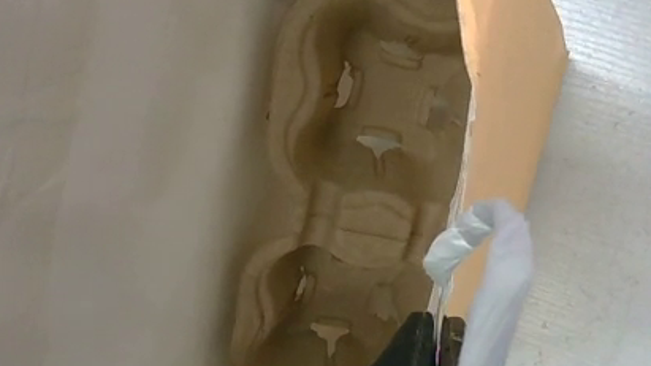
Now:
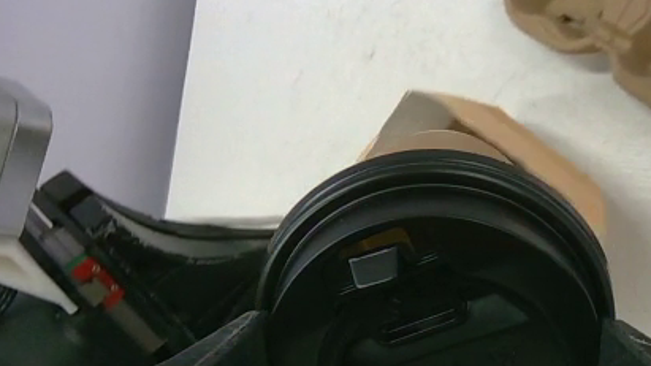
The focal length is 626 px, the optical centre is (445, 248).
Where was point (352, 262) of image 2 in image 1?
moved
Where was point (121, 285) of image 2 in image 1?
moved
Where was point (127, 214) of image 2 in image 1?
moved
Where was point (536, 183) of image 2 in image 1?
moved
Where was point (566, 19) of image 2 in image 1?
out of view
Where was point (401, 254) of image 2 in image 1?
moved
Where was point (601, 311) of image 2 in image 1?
on the gripper
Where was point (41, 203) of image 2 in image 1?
moved
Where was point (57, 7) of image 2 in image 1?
out of view
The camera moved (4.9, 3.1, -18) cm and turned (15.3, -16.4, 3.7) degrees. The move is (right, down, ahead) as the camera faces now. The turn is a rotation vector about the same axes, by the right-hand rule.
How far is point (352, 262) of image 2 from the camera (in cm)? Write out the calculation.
Same point in image 1: it moved, so can't triangulate
Depth ≈ 13.0 cm
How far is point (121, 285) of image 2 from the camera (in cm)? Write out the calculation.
Same point in image 1: it moved, so can't triangulate
Depth ≈ 21.4 cm
